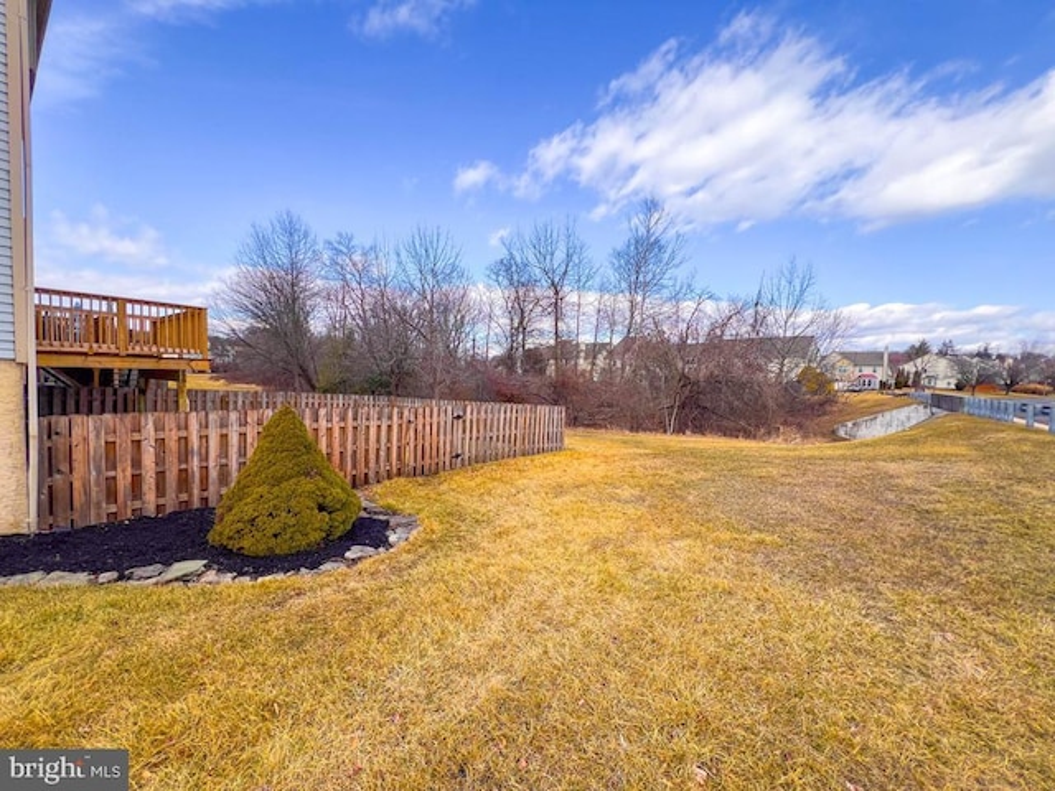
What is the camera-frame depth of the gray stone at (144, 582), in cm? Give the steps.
Edges: (125, 585), (158, 580)
True size across the line of sight ≈ 24.4 cm
Size in the image = √((158 - 125)² + (585 - 580)²) = 33 px
Focal length ≈ 440 px
Depth = focal length × true size / size in the image = 440 × 24.4 / 33 = 325.3 cm
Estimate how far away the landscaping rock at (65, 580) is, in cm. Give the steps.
Edges: (40, 579), (93, 578)
True size across the line of sight ≈ 38.0 cm
Size in the image = √((93 - 40)² + (579 - 578)²) = 53 px
Depth = focal length × true size / size in the image = 440 × 38.0 / 53 = 315.5 cm
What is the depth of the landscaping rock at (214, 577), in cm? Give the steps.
Edges: (198, 576), (236, 576)
True size across the line of sight ≈ 28.7 cm
Size in the image = 236 - 198 = 38 px
Depth = focal length × true size / size in the image = 440 × 28.7 / 38 = 332.3 cm
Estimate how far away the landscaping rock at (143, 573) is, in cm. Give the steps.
Edges: (124, 576), (167, 568)
True size across the line of sight ≈ 33.1 cm
Size in the image = √((167 - 124)² + (576 - 568)²) = 44 px
Depth = focal length × true size / size in the image = 440 × 33.1 / 44 = 331.0 cm
